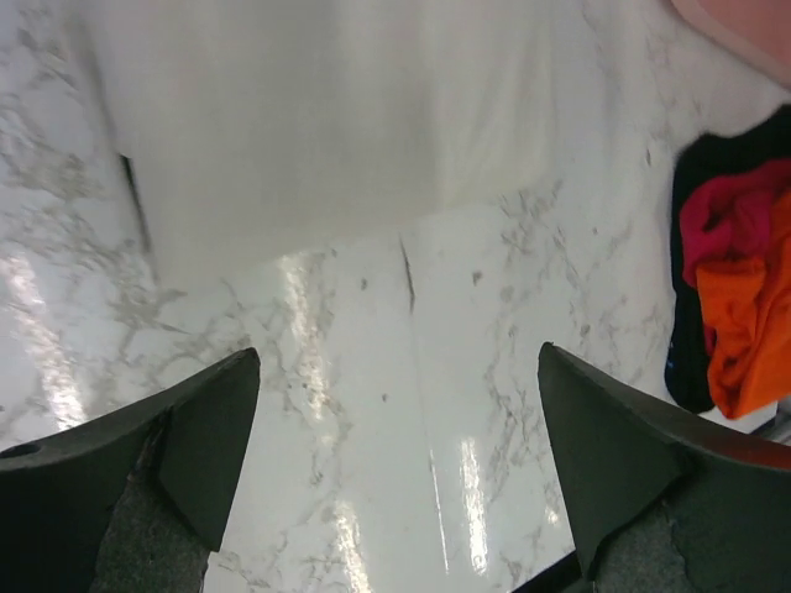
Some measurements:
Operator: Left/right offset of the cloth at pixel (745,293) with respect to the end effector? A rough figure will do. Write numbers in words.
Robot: eleven inches to the right
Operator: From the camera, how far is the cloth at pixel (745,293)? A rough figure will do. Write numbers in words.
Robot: sixteen inches
